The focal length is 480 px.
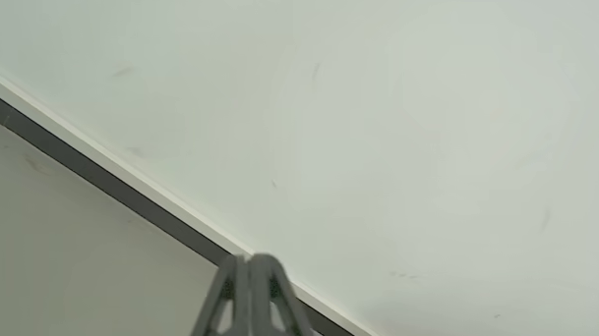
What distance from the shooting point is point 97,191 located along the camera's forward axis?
75.4 centimetres

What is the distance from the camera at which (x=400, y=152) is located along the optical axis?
72.9 centimetres

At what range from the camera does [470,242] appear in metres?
0.807

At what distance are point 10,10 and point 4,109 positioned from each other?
0.146 meters

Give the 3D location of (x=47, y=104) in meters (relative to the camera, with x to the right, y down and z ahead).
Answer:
(-0.373, -0.096, 0.690)

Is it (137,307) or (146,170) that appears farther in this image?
(146,170)

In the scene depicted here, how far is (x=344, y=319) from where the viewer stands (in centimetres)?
88.8

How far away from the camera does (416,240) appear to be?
0.806 meters

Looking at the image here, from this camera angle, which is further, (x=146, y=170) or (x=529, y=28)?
(x=146, y=170)

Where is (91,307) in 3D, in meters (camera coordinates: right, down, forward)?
(-0.275, 0.184, 0.596)

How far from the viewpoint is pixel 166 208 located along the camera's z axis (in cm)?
76.4

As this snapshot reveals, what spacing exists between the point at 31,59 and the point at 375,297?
678 millimetres

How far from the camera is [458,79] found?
67.6 cm

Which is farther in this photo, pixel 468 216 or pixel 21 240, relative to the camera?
pixel 468 216

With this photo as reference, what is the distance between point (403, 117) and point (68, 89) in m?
0.479

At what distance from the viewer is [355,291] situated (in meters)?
0.864

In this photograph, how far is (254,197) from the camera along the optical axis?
2.521ft

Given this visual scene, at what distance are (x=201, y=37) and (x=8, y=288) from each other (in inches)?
15.82

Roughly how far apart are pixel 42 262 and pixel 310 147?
40.8 cm

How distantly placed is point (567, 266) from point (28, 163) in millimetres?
877

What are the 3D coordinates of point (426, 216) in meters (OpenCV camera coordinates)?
(0.198, 0.079, 0.782)
